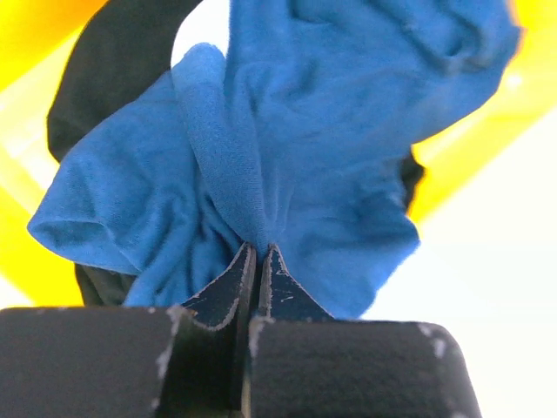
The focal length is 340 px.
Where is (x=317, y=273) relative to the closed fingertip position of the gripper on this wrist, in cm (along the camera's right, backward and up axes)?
(2.8, -3.8, -1.7)

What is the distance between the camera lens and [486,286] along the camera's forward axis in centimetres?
29.5

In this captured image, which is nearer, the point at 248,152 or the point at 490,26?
the point at 248,152

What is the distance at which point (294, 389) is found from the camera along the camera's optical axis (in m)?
0.03

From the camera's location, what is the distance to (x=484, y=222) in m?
0.28

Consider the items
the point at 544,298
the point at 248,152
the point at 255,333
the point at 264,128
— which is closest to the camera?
the point at 255,333

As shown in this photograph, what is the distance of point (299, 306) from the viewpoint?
82 millimetres

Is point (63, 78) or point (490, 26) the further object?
point (490, 26)

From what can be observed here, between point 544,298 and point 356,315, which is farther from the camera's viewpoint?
point 544,298

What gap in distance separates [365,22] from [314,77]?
45 mm

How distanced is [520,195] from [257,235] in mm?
255

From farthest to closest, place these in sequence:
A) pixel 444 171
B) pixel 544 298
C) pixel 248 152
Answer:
pixel 544 298 > pixel 444 171 > pixel 248 152

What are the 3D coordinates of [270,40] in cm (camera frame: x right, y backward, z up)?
(-0.4, -18.5, 9.3)

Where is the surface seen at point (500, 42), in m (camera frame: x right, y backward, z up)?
(0.143, -0.215, 0.108)

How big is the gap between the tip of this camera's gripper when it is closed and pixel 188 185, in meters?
0.05

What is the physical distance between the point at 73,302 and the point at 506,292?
0.34 m

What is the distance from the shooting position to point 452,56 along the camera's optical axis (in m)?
0.20

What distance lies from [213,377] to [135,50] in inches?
6.91

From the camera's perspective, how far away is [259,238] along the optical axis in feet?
0.50

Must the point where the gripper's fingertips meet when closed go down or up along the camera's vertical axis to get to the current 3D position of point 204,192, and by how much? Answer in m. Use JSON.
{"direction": "up", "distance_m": 0.027}

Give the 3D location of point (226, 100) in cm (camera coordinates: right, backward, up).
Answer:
(-2.5, -17.0, 5.5)

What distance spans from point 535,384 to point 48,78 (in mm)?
473

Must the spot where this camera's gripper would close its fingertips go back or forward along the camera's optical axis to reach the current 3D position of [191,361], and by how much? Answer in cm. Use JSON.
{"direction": "back", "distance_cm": 10.5}

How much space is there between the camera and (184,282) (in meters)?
0.16

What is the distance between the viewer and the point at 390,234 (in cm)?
20.0

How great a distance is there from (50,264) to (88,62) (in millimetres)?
118

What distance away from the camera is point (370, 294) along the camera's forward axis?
190 mm
